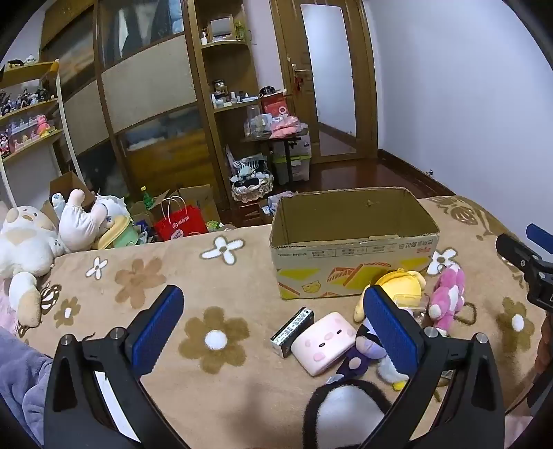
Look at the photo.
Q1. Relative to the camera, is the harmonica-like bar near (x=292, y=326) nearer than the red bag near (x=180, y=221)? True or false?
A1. True

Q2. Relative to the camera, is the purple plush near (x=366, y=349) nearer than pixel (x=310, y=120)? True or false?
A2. True

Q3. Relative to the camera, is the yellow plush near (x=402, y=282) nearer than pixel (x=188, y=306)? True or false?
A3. True

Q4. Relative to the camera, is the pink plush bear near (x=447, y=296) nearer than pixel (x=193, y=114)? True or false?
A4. True

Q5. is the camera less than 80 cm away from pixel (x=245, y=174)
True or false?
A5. False

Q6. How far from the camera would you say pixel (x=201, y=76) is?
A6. Approximately 96.3 cm

